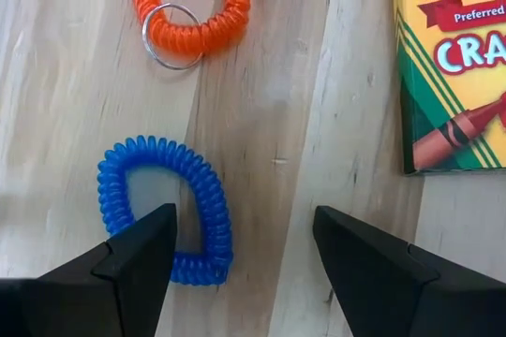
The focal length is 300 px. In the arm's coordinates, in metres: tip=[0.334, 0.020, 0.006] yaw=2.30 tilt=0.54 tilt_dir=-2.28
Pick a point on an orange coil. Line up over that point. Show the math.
Orange coil: pixel (195, 40)
Going straight down, the gripper lands at: (247, 223)
Gap right in the image: about -0.018 m
Gap up in the image: about 0.064 m
Image right, in the arm's axes = (cos(yaw), sin(yaw)) = (cos(2.30), sin(2.30)) = (-0.666, 0.746)
Image up, in the arm's axes = (-sin(yaw), cos(yaw)) = (-0.746, -0.666)
Move = gap right * image right + gap up * image up = -0.018 * (-0.666, 0.746) + 0.064 * (-0.746, -0.666) = (-0.036, -0.056) m
Goal = tip + move = (0.334, 0.020) + (-0.036, -0.056) = (0.298, -0.036) m
Distance to move = sqrt((-0.036)^2 + (-0.056)^2) = 0.067 m
Lined up before the move (within 0.02 m)? 0.067 >= 0.02, so no
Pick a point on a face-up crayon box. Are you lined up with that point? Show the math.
Face-up crayon box: pixel (455, 33)
Going straight down, the gripper lands at: (247, 223)
Gap right in the image: about 0.069 m
Gap up in the image: about 0.061 m
Image right, in the arm's axes = (cos(yaw), sin(yaw)) = (cos(2.30), sin(2.30)) = (-0.666, 0.746)
Image up, in the arm's axes = (-sin(yaw), cos(yaw)) = (-0.746, -0.666)
Move = gap right * image right + gap up * image up = 0.069 * (-0.666, 0.746) + 0.061 * (-0.746, -0.666) = (-0.091, 0.011) m
Goal = tip + move = (0.334, 0.020) + (-0.091, 0.011) = (0.243, 0.031) m
Distance to move = sqrt((-0.091)^2 + 0.011^2) = 0.092 m
Lined up (within 0.02 m)? 0.092 >= 0.02, so no
